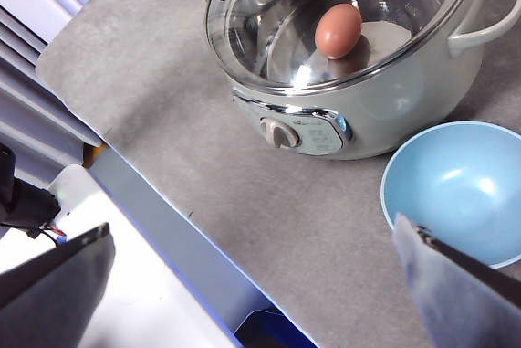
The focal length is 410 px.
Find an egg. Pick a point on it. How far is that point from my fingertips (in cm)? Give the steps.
Where the fingertips would meet: at (258, 233), depth ≈ 13.4 cm
Egg: at (338, 32), depth ≈ 39.7 cm
Ahead = object depth − fingertip depth = 39.7 − 13.4 = 26.3 cm
Right of the fingertips ≈ 7.6 cm
Down from the fingertips ≈ -14.3 cm
Total distance = √(ahead² + right² + down²) = √(26.3² + 7.6² + (-14.3)²) = 30.9 cm
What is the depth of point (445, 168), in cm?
36.2
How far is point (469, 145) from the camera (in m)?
0.345
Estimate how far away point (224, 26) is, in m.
0.418
